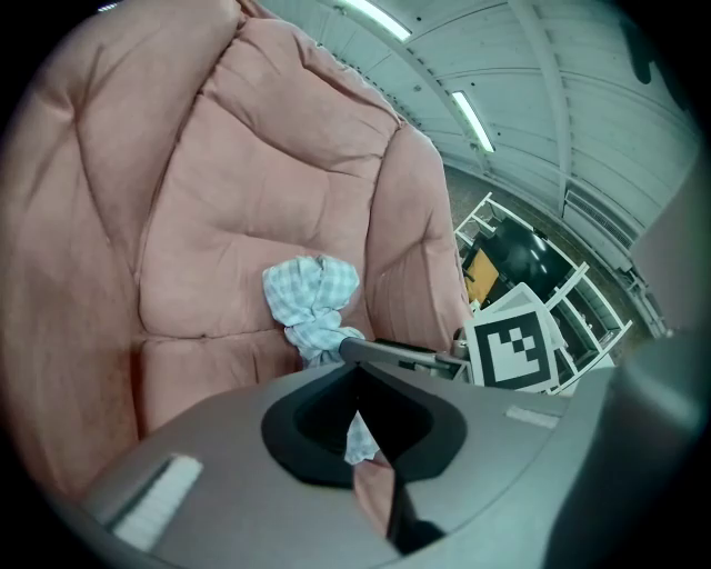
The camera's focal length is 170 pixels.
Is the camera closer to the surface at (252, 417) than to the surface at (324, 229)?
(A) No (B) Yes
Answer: B
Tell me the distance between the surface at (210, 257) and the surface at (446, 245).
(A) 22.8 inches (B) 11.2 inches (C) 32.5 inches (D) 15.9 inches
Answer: D
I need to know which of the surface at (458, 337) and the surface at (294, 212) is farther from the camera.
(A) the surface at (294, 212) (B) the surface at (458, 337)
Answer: A
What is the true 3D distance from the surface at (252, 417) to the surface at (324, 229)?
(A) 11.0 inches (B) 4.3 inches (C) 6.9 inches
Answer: A
